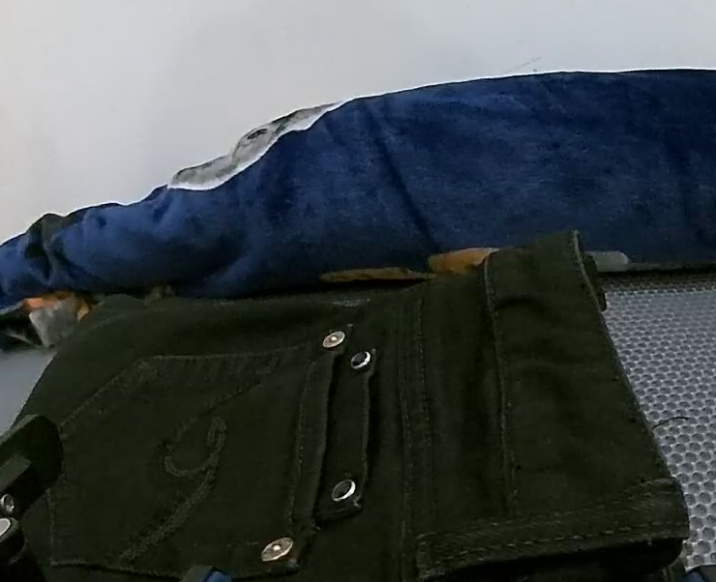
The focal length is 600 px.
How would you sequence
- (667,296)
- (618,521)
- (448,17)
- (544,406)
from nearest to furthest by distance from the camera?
(618,521), (544,406), (667,296), (448,17)

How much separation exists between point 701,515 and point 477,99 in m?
0.279

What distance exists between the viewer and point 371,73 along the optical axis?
439 mm

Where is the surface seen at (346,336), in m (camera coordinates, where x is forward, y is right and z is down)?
(0.240, -0.005, 0.018)

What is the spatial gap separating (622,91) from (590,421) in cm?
27.7

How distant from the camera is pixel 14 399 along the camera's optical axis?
33.8 cm

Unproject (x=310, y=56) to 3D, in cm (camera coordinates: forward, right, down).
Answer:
(44.4, -4.2, -18.6)

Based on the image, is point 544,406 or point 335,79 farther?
point 335,79

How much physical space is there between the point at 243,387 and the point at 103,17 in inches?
16.43

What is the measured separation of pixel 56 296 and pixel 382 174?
0.272 meters

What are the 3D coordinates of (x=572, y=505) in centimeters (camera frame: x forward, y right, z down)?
(11.3, 4.5, 4.5)

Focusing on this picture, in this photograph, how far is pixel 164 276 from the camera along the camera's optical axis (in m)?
0.401

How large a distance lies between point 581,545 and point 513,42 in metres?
0.393

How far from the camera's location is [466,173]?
0.338 meters

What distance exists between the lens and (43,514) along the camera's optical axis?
18.1 centimetres

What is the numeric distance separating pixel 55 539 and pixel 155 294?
0.258 metres

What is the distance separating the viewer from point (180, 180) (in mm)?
402

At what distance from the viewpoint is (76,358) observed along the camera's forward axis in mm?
266

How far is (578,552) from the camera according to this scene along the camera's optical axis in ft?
0.336

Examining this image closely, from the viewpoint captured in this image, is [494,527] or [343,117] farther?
[343,117]

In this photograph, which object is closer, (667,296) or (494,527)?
(494,527)

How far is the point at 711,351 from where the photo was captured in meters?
0.236

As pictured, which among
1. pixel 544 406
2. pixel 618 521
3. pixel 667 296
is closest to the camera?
pixel 618 521
